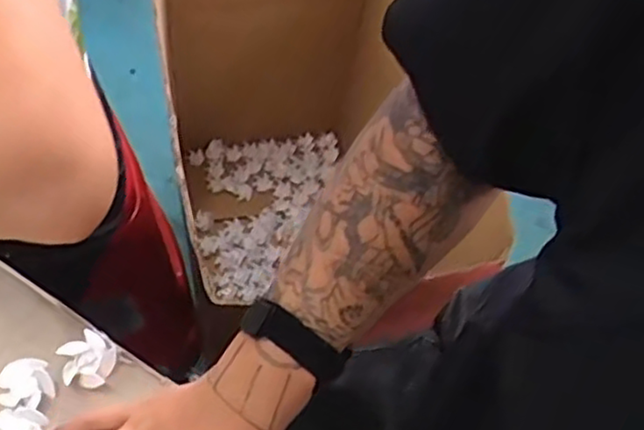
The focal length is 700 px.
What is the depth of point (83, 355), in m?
0.49
